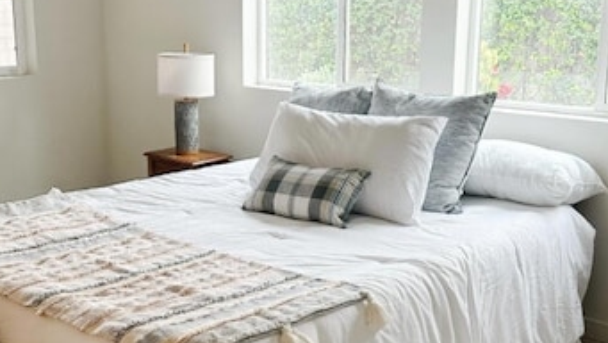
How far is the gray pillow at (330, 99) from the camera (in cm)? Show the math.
Edge pixels: (289, 98), (371, 100)
Real size ≈ 35.8 cm
Apparent size = √((371 - 289)² + (100 - 98)²) = 82 px
Focal length ≈ 770 px
Distance from the camera = focal length · real size / apparent size = 770 · 35.8 / 82 = 336.2 cm
